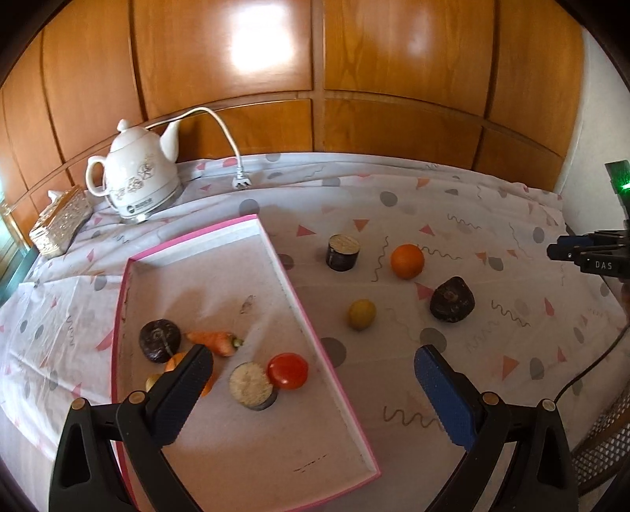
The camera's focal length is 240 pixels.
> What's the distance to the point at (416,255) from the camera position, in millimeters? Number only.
250
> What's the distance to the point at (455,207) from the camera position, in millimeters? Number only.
370
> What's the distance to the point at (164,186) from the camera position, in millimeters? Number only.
371
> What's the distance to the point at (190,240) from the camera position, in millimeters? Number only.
277
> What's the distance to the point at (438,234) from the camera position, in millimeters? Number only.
327
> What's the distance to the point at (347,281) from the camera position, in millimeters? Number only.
263
